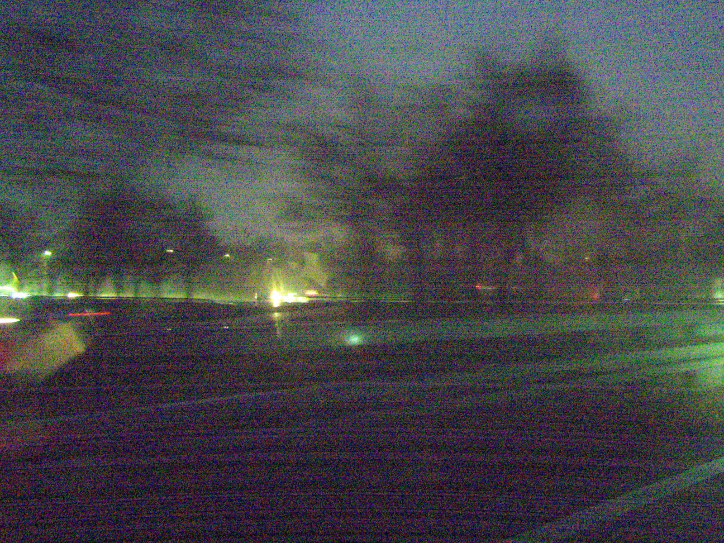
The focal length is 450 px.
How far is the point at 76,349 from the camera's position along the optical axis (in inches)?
410

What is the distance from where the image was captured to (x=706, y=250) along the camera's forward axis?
2447 cm

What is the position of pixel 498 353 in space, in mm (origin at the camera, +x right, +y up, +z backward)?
(2899, -1664, -9470)

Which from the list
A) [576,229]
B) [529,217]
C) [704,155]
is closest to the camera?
[529,217]

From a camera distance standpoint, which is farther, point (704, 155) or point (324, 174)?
point (704, 155)

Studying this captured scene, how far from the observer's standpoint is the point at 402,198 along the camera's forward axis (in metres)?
11.7

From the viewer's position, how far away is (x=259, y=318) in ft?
67.3

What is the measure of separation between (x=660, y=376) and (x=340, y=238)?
14107mm

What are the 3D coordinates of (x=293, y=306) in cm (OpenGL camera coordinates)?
(-361, -177, -2344)

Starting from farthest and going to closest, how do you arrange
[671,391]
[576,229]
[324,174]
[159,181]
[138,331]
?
[576,229]
[324,174]
[159,181]
[671,391]
[138,331]

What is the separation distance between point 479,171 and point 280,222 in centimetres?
963

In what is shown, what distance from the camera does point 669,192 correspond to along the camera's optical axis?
53.5 ft

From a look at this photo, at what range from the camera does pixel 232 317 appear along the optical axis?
18.4m

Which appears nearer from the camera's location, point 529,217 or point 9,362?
point 9,362

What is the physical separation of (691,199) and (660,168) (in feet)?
9.25

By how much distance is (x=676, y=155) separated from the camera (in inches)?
621

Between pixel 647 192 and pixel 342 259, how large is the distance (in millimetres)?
10903

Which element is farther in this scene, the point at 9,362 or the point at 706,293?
the point at 706,293

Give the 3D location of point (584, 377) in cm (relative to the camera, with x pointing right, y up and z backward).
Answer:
(224, -103, -451)

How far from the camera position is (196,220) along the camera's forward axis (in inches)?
1415

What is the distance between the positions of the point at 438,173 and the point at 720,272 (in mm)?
65486

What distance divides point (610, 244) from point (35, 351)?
27.4m

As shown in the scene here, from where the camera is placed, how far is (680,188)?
16.0 metres
